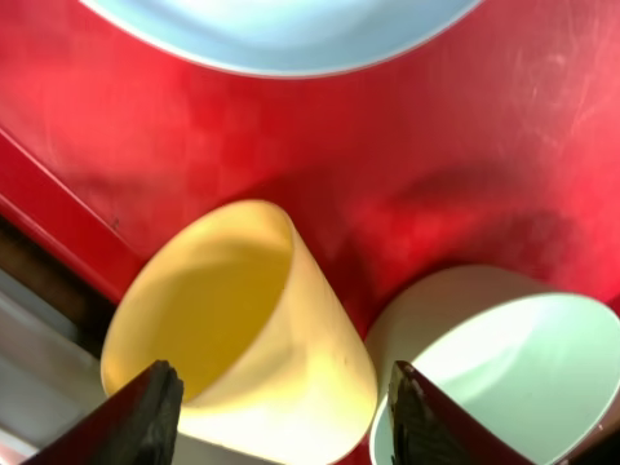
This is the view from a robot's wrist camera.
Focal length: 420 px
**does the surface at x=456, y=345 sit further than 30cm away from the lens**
nope

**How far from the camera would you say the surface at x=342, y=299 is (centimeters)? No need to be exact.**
~20cm

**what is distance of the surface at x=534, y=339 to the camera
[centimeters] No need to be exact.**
~22cm

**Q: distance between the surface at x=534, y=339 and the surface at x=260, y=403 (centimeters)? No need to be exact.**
~17cm

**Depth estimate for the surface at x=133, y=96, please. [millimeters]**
~137mm

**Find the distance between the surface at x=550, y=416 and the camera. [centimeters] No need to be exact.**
~22cm

